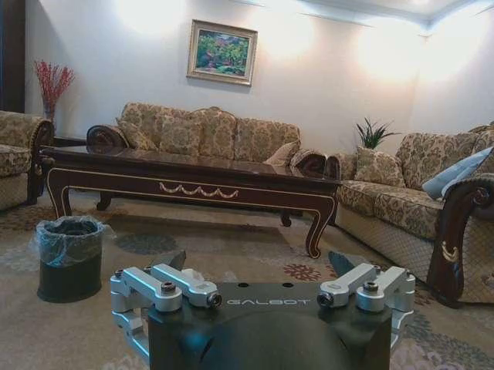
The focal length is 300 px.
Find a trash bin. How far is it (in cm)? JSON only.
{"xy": [69, 242], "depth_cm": 109.4}
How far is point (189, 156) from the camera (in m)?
2.230
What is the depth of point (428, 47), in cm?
384.1
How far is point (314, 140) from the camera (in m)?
3.931
